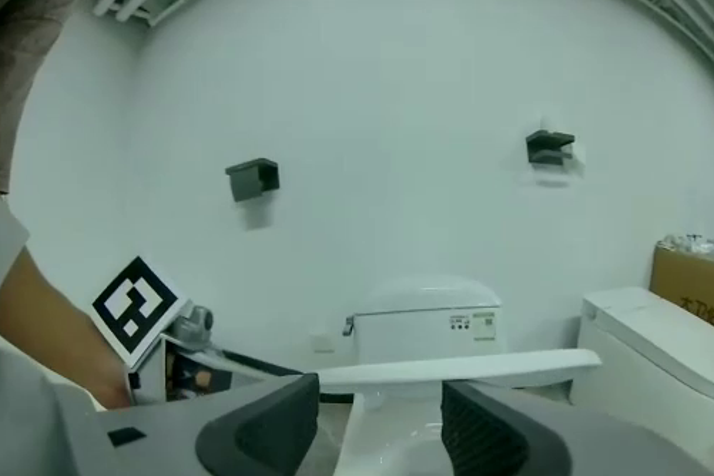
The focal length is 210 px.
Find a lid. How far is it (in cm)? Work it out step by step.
Location: (414, 292)
Edge pixels: (370, 297), (491, 289)
Size in the image = √((491 − 370)² + (297 − 289)²) = 121 px
Physical size ≈ 29.9 cm
Distance from the camera = focal length × physical size / size in the image = 210 × 29.9 / 121 = 51.9 cm
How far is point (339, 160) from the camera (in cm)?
73.7
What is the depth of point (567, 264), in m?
0.744
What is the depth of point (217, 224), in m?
0.822
